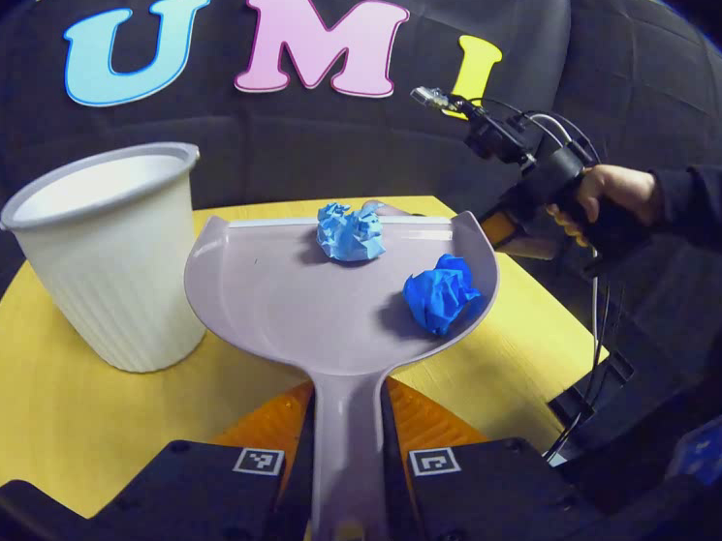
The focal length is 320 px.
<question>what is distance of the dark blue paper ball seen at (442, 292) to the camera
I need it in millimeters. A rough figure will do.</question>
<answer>Approximately 156 mm.</answer>
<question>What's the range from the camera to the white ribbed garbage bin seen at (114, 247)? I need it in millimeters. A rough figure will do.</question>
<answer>Approximately 147 mm.</answer>
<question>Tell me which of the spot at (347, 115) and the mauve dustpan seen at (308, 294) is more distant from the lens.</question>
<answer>The spot at (347, 115).</answer>
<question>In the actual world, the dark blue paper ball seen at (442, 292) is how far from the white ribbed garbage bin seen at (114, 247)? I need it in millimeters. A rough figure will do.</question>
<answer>Approximately 196 mm.</answer>
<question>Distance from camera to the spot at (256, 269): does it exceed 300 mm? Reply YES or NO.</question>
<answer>NO.</answer>
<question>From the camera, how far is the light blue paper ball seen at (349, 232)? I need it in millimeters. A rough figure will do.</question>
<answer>Approximately 186 mm.</answer>
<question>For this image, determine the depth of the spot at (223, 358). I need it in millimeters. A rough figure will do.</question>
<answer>Approximately 267 mm.</answer>
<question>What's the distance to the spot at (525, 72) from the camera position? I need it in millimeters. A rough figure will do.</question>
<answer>Approximately 512 mm.</answer>
